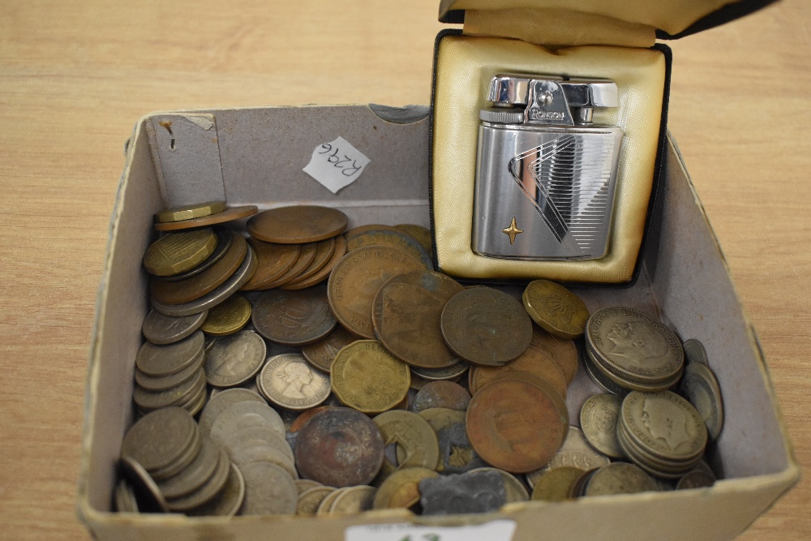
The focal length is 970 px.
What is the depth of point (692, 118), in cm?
39.2
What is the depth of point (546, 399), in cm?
26.5
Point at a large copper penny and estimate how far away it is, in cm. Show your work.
Location: (297, 224)
Edge pixels: (246, 226), (346, 221)
Size in the image = sqrt((346 - 246)^2 + (226 - 221)^2) = 100 px
Actual size: about 3.1 cm
Depth = focal length * actual size / size in the image = 970 * 3.1 / 100 = 30.1 cm
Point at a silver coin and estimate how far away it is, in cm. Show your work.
Location: (216, 293)
Edge pixels: (166, 315), (258, 264)
Size in the image = sqrt((258 - 166)^2 + (315 - 264)^2) = 105 px
Actual size: about 3.0 cm
Depth = focal length * actual size / size in the image = 970 * 3.0 / 105 = 27.7 cm
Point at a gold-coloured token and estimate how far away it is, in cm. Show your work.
Location: (369, 377)
Edge pixels: (333, 361), (405, 393)
Size in the image = sqrt((405 - 333)^2 + (393 - 361)^2) = 79 px
Actual size: about 2.2 cm
Depth = focal length * actual size / size in the image = 970 * 2.2 / 79 = 27.0 cm
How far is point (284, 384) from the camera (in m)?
0.273
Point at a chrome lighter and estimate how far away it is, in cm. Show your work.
Location: (545, 169)
Edge pixels: (535, 258), (555, 76)
Size in the image = sqrt((555 - 535)^2 + (258 - 76)^2) = 183 px
Actual size: about 5.3 cm
Depth = focal length * actual size / size in the image = 970 * 5.3 / 183 = 28.1 cm
